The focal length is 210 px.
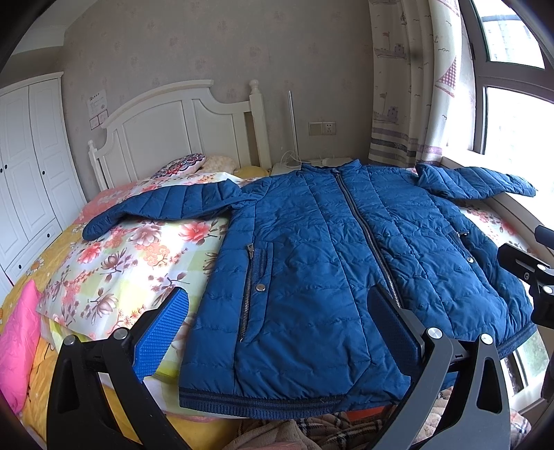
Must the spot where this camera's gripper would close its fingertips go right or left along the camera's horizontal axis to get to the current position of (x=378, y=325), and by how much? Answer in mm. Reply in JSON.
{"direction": "right", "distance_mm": 50}

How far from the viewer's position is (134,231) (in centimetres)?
39.6

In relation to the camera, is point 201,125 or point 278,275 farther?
point 201,125

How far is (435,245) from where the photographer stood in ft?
0.956

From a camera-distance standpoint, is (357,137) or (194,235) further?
(357,137)

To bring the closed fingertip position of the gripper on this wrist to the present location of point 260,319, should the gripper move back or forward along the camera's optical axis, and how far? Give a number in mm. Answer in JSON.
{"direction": "forward", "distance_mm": 111}

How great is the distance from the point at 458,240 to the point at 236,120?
1269 millimetres

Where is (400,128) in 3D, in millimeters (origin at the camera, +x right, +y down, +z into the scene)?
(607, -501, 859)

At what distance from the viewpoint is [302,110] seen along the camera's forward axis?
3.823ft

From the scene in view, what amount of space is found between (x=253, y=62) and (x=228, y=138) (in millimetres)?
525

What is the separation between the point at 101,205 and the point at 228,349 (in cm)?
141.0

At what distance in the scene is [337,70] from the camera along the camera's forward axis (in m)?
1.005

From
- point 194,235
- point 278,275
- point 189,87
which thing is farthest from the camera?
point 189,87

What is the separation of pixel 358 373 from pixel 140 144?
1713 millimetres

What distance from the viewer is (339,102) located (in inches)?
44.17

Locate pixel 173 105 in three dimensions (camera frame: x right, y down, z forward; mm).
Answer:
(-688, -809, 1105)

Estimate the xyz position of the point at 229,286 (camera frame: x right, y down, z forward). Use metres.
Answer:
(-0.069, 0.080, 0.290)

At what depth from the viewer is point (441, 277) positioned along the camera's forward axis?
9.25 inches

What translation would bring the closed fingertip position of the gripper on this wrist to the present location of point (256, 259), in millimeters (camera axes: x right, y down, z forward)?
(-34, 12, 204)

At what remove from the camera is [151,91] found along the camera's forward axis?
102.2cm

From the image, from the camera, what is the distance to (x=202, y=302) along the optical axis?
0.268 m

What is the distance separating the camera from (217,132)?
122.1 centimetres

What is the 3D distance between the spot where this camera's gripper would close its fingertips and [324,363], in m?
0.122

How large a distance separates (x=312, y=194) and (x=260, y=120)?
902mm

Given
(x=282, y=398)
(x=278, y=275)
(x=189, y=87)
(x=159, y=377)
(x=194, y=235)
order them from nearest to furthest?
1. (x=282, y=398)
2. (x=159, y=377)
3. (x=278, y=275)
4. (x=194, y=235)
5. (x=189, y=87)

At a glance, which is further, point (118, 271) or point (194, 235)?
point (194, 235)

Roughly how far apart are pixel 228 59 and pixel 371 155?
3.385 ft
